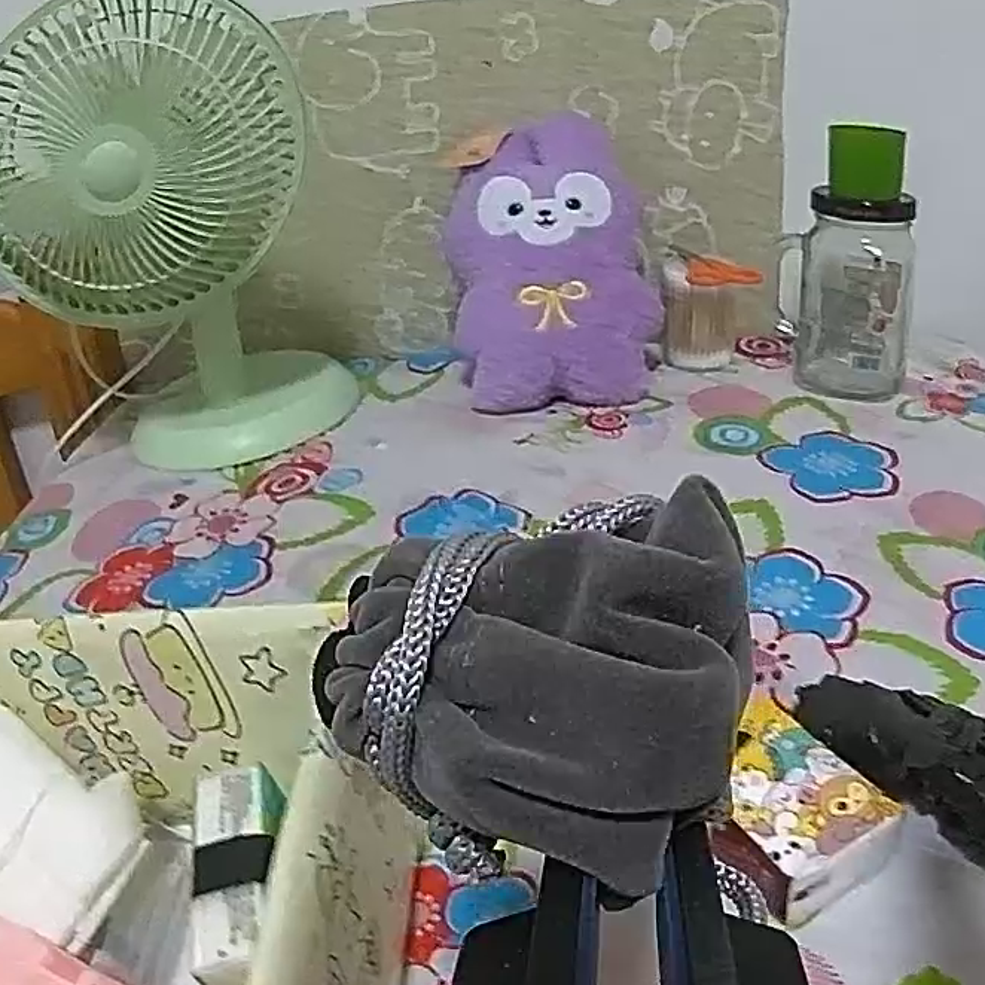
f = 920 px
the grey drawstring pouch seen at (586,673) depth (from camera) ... 109 mm
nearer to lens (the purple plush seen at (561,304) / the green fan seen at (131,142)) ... The green fan
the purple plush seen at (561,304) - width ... 126 mm
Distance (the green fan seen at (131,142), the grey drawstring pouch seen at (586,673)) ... 463 mm
